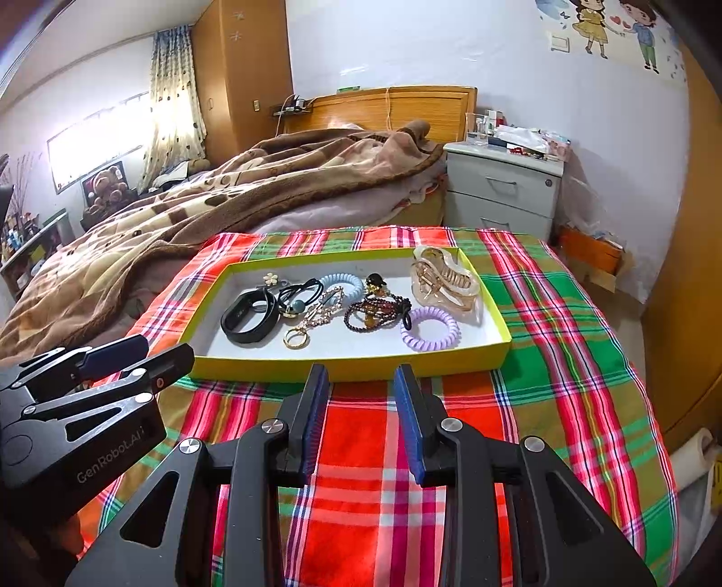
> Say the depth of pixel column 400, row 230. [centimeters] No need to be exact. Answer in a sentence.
The camera is separated from pixel column 400, row 230 by 40 cm.
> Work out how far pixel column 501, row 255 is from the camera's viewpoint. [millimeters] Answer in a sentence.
From the viewpoint of this photo, pixel column 501, row 255 is 335 mm away.
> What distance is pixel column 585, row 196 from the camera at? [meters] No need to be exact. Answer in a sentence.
The range from the camera to pixel column 585, row 196 is 0.76 m.
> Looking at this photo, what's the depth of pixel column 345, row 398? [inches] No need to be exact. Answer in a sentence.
Pixel column 345, row 398 lies at roughly 8 in from the camera.
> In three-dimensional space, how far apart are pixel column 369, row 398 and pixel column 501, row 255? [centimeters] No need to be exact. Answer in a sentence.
The actual distance between pixel column 369, row 398 and pixel column 501, row 255 is close to 27 cm.
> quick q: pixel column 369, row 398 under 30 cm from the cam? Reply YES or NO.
YES
